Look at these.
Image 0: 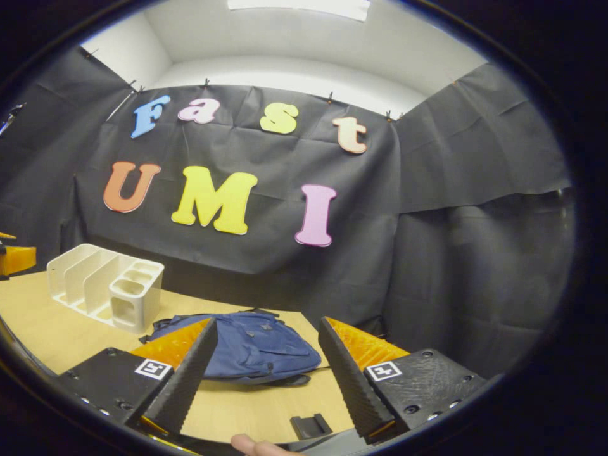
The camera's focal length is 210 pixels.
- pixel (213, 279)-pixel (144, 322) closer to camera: pixel (144, 322)
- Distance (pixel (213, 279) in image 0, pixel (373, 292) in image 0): 723 mm
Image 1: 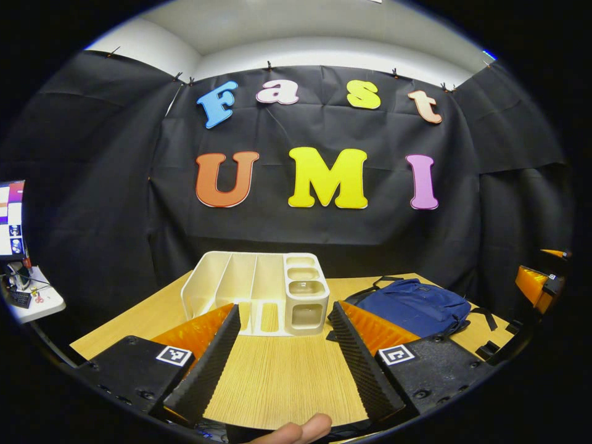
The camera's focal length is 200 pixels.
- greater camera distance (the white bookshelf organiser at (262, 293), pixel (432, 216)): pixel (432, 216)
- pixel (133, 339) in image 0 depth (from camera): 315 mm
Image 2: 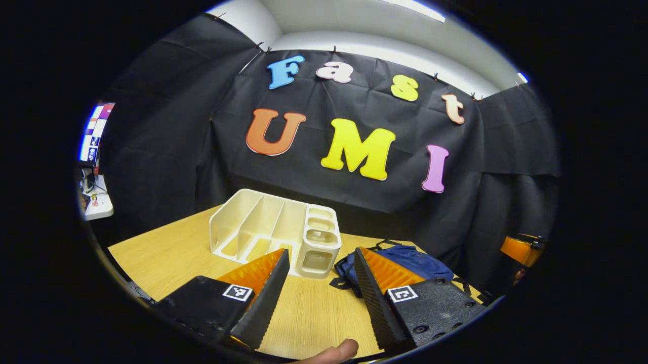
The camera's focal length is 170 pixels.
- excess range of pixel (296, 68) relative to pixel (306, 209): 251 mm
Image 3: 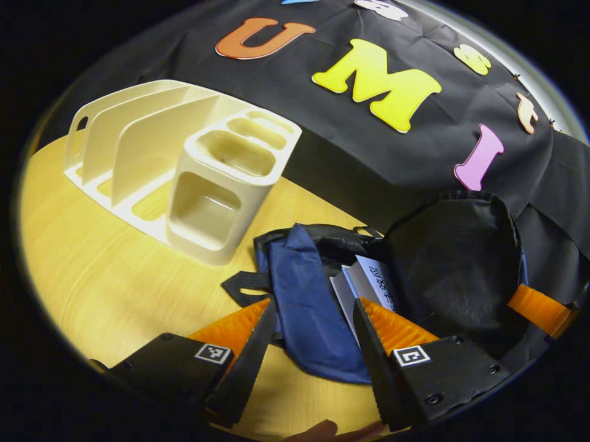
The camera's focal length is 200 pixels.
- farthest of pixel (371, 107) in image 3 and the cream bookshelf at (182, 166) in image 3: pixel (371, 107) in image 3
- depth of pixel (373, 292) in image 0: 886 mm
